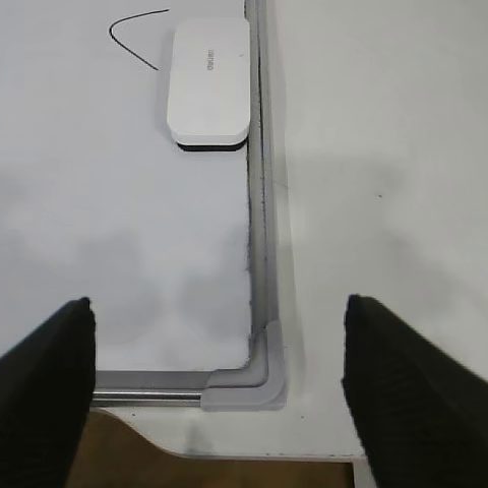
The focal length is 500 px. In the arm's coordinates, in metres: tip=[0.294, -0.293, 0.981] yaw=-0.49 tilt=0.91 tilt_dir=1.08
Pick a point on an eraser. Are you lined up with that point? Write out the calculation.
Eraser: pixel (210, 80)
Going straight down, the gripper lands at: (214, 423)
Error right in the image ≈ 0.001 m
Error up in the image ≈ 0.244 m
Image right, in the arm's axes = (cos(yaw), sin(yaw)) = (cos(-0.49), sin(-0.49)) = (0.882, -0.471)
Image up, in the arm's axes = (-sin(yaw), cos(yaw)) = (0.471, 0.882)
Move = error right * image right + error up * image up = 0.001 * (0.882, -0.471) + 0.244 * (0.471, 0.882) = (0.116, 0.215) m
Target = tip + move = (0.294, -0.293) + (0.116, 0.215) = (0.410, -0.078) m
Distance to move = sqrt(0.116^2 + 0.215^2) = 0.244 m
Lined up (within 0.02 m)? 0.244 >= 0.02, so no
